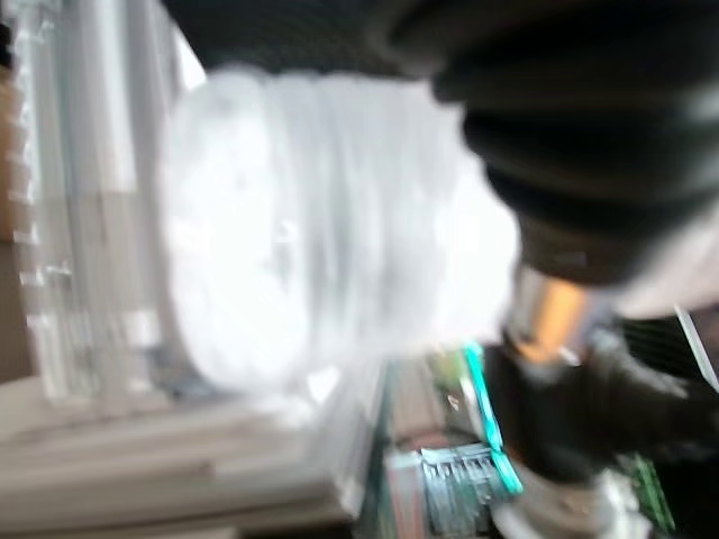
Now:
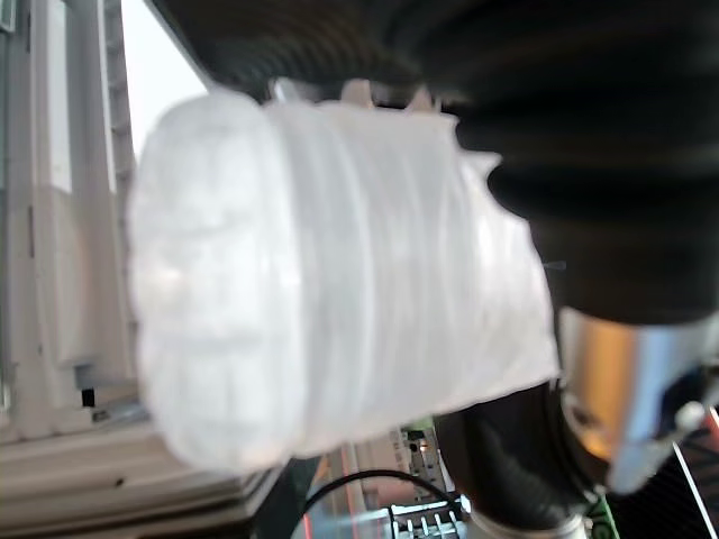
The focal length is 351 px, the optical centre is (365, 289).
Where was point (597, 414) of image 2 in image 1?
moved
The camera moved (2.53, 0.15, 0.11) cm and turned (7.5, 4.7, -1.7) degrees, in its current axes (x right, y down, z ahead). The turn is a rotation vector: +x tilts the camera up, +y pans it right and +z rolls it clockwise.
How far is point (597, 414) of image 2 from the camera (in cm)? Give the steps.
In image 1: it moved, so can't triangulate
Depth by eye ≈ 10.8 cm
